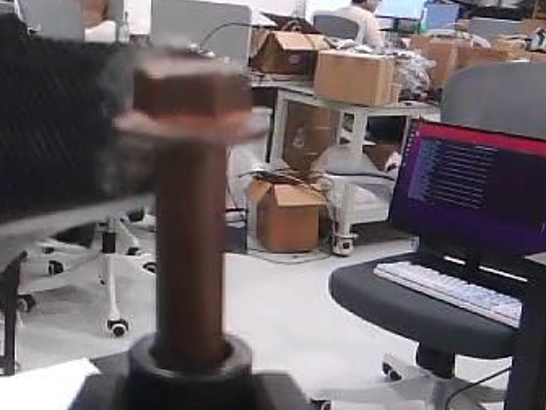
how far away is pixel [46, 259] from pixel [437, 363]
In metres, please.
Somewhere around 1.53 m.
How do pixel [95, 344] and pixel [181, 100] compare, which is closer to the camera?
Pixel [181, 100] sits closer.
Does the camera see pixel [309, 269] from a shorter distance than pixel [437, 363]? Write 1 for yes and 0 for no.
0
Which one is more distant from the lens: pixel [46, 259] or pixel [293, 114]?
Pixel [293, 114] is deeper.
